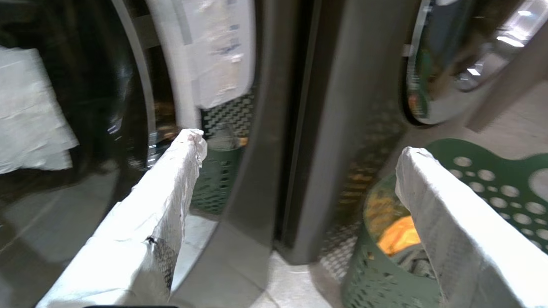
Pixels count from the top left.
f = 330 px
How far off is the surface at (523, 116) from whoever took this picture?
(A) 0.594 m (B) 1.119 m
B
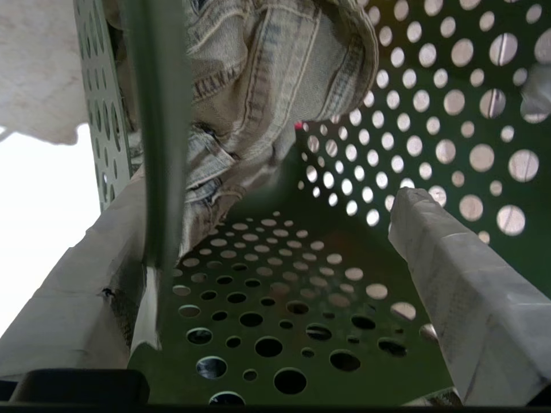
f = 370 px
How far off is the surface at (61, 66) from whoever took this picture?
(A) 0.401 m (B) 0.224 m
A
